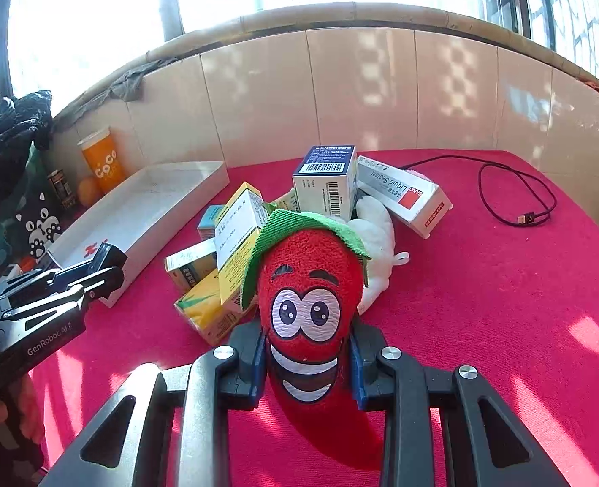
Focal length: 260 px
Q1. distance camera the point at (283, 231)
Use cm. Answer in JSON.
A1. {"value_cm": 9.7}

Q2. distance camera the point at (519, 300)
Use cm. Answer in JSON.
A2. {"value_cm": 17.7}

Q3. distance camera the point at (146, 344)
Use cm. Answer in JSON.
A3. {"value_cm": 21.1}

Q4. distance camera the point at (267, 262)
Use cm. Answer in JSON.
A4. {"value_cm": 9.8}

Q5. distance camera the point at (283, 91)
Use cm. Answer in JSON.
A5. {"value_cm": 41.6}

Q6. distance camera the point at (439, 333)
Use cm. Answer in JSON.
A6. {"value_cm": 18.0}

